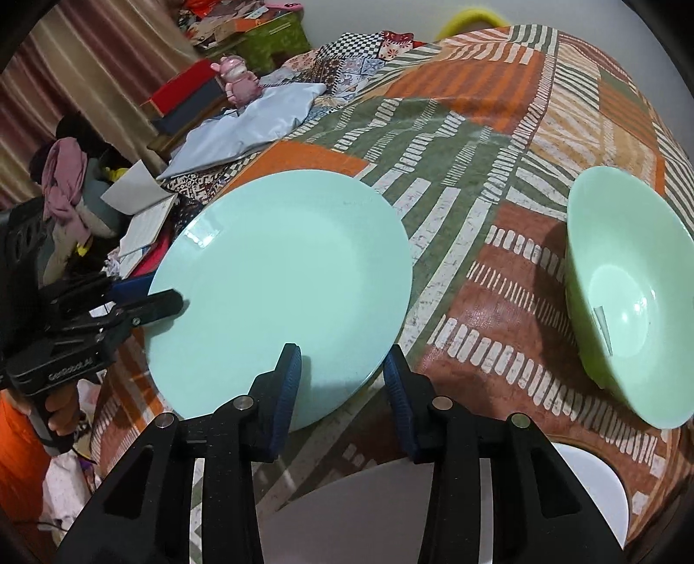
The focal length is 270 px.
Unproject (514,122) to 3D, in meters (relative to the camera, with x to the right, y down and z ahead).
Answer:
(0.180, -0.170, 0.192)

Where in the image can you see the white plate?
(590,482)

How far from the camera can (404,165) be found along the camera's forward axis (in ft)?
0.612

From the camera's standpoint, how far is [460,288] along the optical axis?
0.421 ft

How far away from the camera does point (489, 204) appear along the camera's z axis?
0.151m

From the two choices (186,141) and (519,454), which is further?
(186,141)

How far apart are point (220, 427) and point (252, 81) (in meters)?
0.989

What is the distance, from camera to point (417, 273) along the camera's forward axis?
141mm

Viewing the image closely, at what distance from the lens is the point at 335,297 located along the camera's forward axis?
5.48 inches

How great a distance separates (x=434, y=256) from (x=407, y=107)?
184 millimetres

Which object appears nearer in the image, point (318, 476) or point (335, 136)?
point (318, 476)

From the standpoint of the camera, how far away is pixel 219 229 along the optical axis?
0.186 m

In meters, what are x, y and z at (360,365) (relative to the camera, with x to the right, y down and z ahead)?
(0.009, 0.034, 0.116)

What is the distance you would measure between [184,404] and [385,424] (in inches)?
4.46

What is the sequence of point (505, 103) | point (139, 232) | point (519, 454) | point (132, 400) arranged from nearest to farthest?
1. point (519, 454)
2. point (132, 400)
3. point (505, 103)
4. point (139, 232)

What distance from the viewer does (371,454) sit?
10.3 centimetres

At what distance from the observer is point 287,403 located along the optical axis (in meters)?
0.088
